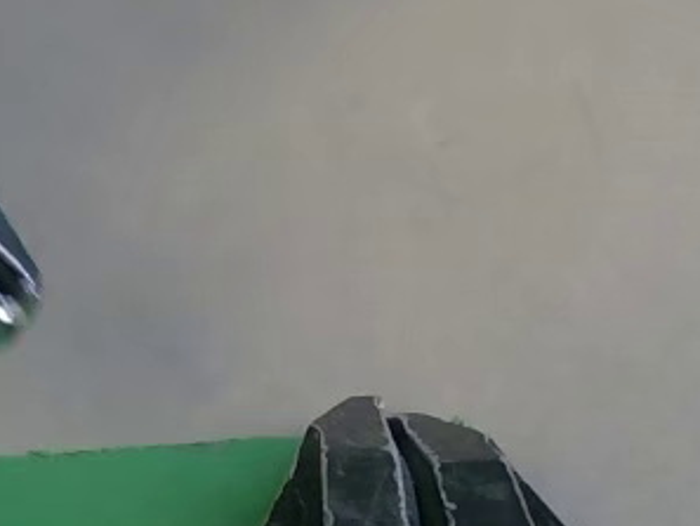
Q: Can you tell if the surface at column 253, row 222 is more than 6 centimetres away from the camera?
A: yes
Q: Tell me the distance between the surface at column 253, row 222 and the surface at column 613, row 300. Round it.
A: The distance of the surface at column 253, row 222 from the surface at column 613, row 300 is about 5 centimetres.
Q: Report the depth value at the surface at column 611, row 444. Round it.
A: The range from the camera to the surface at column 611, row 444 is 10 centimetres.
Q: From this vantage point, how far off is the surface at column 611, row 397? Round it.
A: The photo places the surface at column 611, row 397 at a depth of 11 centimetres.
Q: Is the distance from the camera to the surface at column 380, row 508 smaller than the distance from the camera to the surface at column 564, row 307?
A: yes
